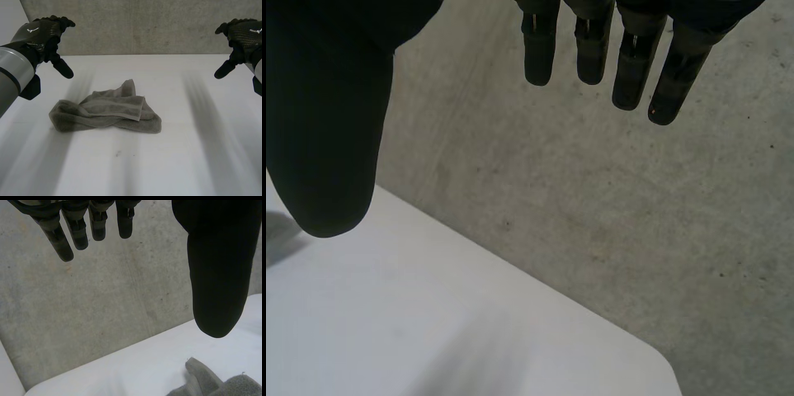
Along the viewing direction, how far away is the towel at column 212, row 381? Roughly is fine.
0.36 m.

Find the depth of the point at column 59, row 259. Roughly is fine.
0.63 m.

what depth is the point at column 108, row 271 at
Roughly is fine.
0.68 m.

